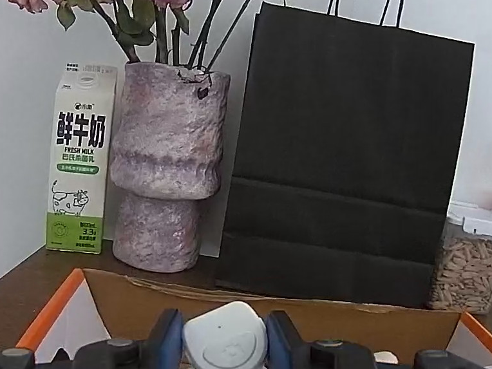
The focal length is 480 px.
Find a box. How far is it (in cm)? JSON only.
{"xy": [85, 98], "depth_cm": 54.3}
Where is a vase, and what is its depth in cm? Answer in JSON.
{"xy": [167, 145], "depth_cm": 51.6}
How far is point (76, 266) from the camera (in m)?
0.55
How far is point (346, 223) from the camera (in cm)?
53.2
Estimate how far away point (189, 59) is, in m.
0.51
